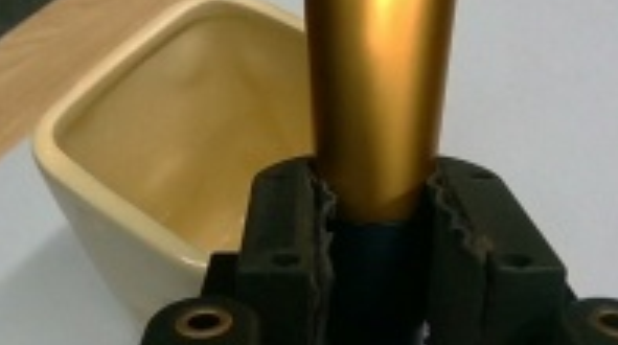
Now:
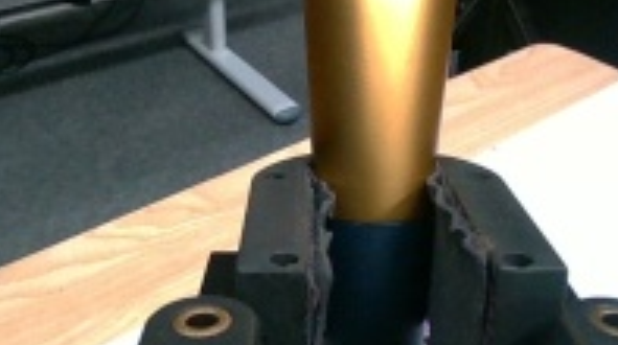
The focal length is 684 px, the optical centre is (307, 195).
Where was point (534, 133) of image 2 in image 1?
out of view
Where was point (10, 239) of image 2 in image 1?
out of view
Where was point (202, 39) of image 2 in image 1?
out of view
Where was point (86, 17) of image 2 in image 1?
out of view
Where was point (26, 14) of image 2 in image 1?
out of view
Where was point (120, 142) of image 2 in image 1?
out of view
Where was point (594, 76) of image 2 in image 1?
out of view
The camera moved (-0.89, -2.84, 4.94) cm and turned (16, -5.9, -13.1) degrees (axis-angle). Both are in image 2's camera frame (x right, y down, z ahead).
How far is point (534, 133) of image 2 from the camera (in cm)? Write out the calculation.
In image 1: out of view, so can't triangulate
Depth ~ 43.7 cm
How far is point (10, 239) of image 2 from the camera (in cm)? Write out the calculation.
In image 1: out of view, so can't triangulate
Depth ~ 127.1 cm
